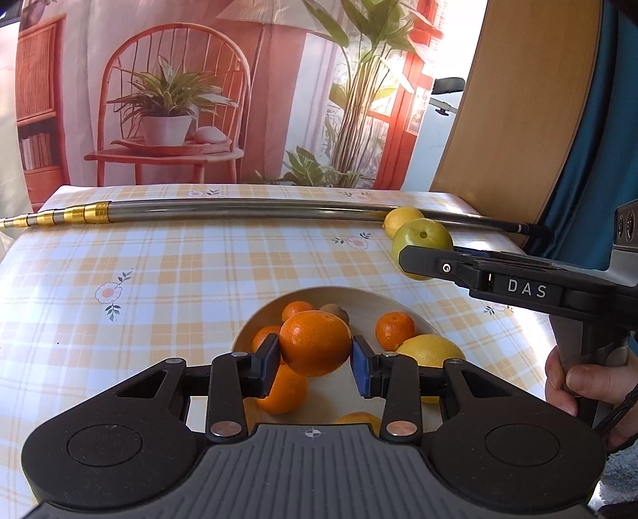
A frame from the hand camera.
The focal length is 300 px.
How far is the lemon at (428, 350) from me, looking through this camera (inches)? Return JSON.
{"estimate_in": 8.4}
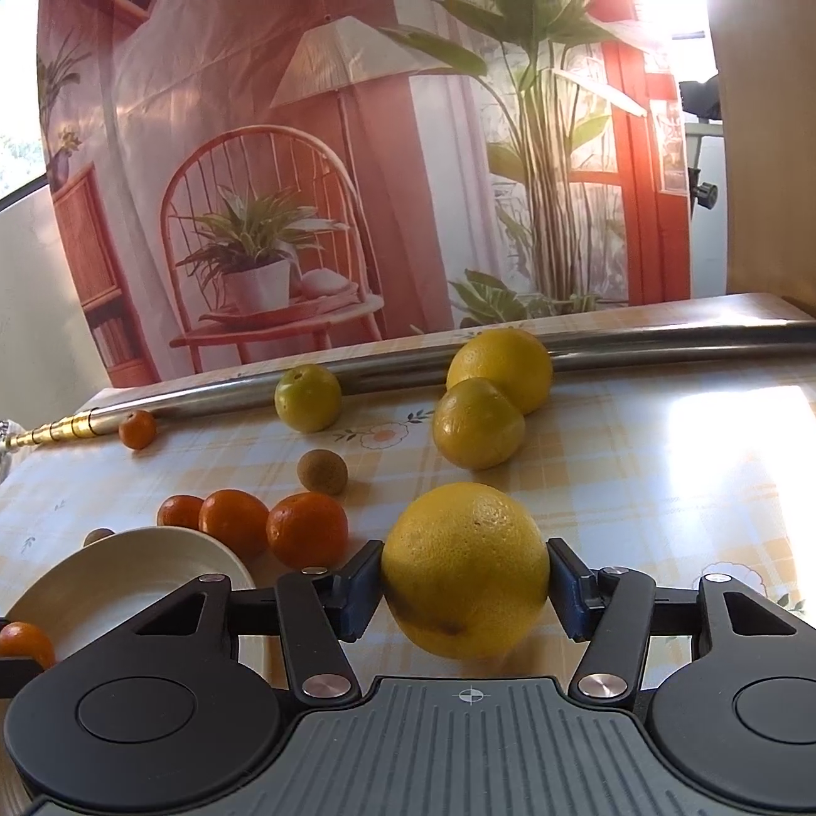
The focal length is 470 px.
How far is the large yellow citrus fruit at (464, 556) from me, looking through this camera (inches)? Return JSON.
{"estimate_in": 4.3}
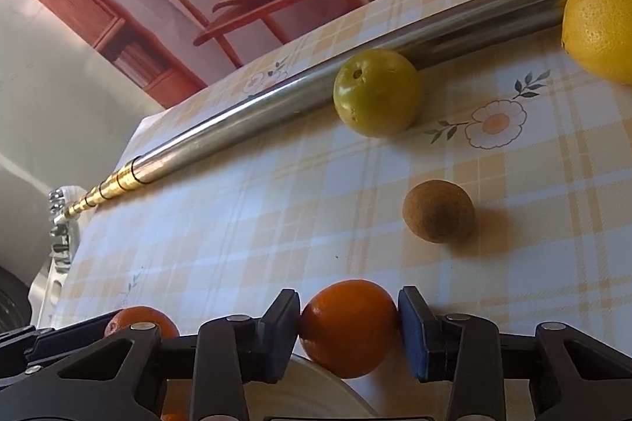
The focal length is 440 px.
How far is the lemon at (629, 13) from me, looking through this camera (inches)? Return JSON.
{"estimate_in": 5.0}
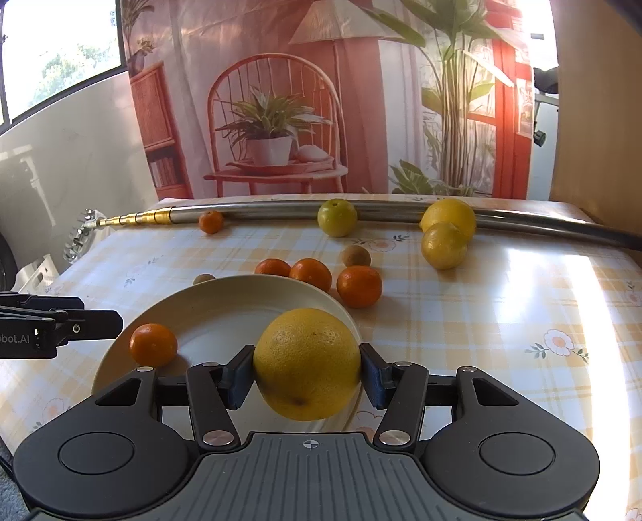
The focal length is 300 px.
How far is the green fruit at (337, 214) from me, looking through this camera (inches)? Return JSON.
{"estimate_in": 13.4}
